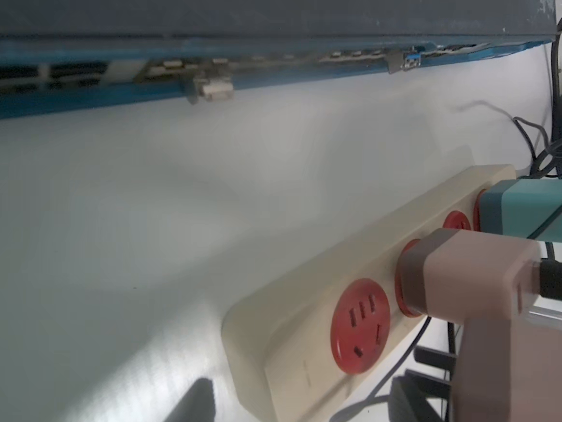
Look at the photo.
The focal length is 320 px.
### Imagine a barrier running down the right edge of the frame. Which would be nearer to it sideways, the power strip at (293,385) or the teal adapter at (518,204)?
The teal adapter

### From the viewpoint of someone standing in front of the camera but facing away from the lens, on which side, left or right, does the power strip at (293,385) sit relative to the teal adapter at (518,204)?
Left

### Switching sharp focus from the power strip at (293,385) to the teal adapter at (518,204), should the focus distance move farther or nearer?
Farther

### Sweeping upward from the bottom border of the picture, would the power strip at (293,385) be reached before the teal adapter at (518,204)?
Yes

